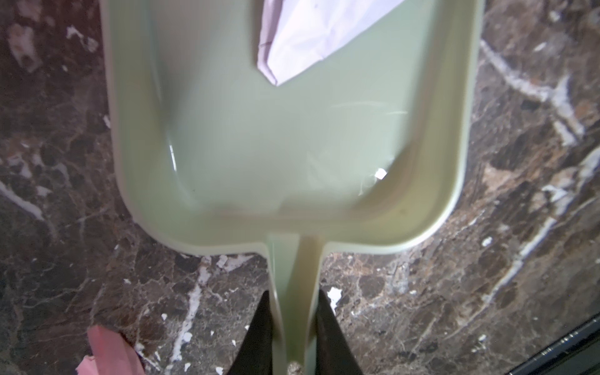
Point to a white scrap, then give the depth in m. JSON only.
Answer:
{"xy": [308, 35], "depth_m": 0.085}

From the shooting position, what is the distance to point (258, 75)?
0.298ft

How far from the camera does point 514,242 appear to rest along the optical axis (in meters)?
0.119

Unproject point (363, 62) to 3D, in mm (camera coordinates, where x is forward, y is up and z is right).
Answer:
(90, 48, 30)

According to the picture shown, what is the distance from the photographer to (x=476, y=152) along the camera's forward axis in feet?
0.338

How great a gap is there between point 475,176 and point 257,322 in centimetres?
12.1

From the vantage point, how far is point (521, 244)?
0.119 meters

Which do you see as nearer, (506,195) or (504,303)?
(506,195)

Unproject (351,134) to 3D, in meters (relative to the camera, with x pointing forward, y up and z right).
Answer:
(0.097, 0.020, 0.027)

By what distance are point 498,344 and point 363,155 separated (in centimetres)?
16.2

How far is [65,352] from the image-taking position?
0.479 feet

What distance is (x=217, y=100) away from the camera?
9.3 centimetres

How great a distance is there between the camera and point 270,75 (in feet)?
0.297

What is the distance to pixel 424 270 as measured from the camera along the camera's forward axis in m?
0.124

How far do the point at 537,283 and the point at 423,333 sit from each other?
73 millimetres

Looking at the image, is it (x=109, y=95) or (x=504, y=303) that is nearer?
(x=109, y=95)

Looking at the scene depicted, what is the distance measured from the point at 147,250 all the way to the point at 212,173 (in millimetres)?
65

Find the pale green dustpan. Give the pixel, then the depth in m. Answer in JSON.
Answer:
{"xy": [227, 130], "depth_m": 0.096}

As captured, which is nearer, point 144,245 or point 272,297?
point 272,297
